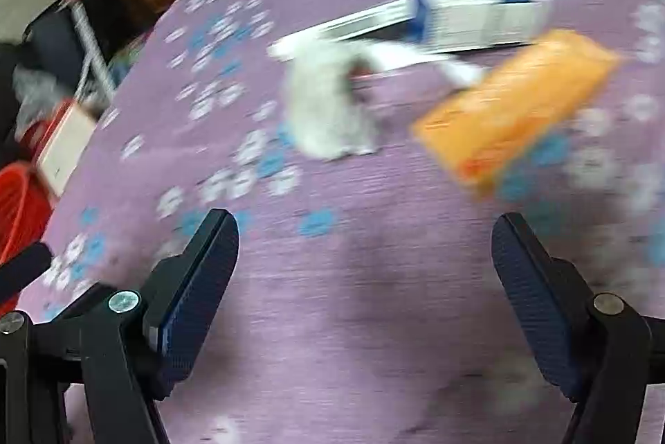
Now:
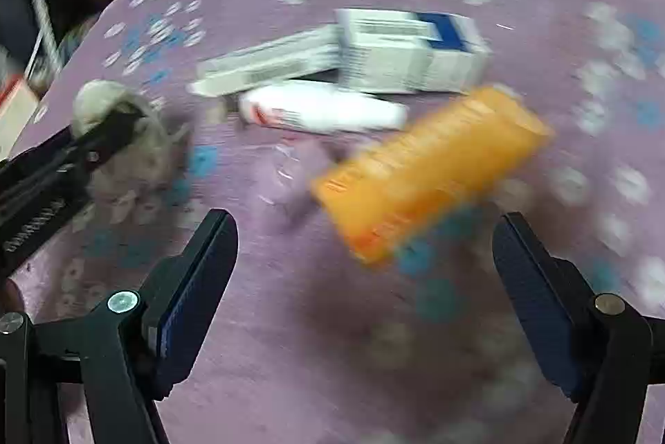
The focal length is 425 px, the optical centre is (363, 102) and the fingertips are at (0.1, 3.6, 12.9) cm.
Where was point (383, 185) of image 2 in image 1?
[482, 116]
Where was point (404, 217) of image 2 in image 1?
[505, 143]
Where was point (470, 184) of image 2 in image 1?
[558, 109]
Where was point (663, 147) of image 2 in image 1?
out of view
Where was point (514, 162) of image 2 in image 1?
[593, 88]
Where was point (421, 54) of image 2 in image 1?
[495, 9]
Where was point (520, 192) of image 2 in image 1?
[599, 118]
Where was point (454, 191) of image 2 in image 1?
[546, 116]
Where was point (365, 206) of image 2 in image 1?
[469, 136]
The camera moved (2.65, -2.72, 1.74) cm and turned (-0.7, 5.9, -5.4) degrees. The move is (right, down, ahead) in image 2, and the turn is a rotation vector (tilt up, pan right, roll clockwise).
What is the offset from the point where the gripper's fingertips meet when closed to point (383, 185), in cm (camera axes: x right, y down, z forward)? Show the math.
Match in image 1: (482, 116)
Lens distortion: small
Corrected for the turn = (482, 116) rotated by (0.7, -5.9, 5.4) degrees = (434, 119)
Shift in y = 119 − 185 = -66 px
Pixels from centre = 119 − 102 = 17 px
Depth = (focal length × move down − pixels from centre × move ahead) / shift = (425 × (-2.72) − 17 × 1.74) / (-66) = (-1156 − 29.58) / (-66) = -1185.58 / (-66) = 18.0 cm
Right of the camera = (x − centre x) × depth / focal length = (383 − 363) × 18.0 / 425 = 0.8 cm
Down from the camera = (y − centre y) × depth / focal length = (185 − 102) × 18.0 / 425 = 3.5 cm
From the fingertips = (right, down, depth) − fingertips = (0.8, 3.5, 18.0) − (0.1, 3.6, 12.9) = (0.7, -0.1, 5.1) cm
Between the fingers? no
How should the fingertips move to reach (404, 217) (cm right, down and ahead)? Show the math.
Match in image 1: (505, 143)
Lens distortion: small
Corrected for the turn = (505, 143) rotated by (0.7, -5.9, 5.4) degrees = (454, 147)
Shift in y = 147 − 217 = -70 px
Pixels from centre = 147 − 102 = 45 px
Depth = (focal length × move down − pixels from centre × move ahead) / shift = (425 × (-2.72) − 45 × 1.74) / (-70) = (-1156 − 78.3) / (-70) = -1234.3 / (-70) = 17.6 cm
Right of the camera = (x − centre x) × depth / focal length = (404 − 363) × 17.6 / 425 = 1.7 cm
Down from the camera = (y − centre y) × depth / focal length = (217 − 102) × 17.6 / 425 = 4.8 cm
From the fingertips = (right, down, depth) − fingertips = (1.7, 4.8, 17.6) − (0.1, 3.6, 12.9) = (1.6, 1.2, 4.7) cm
Between the fingers? no
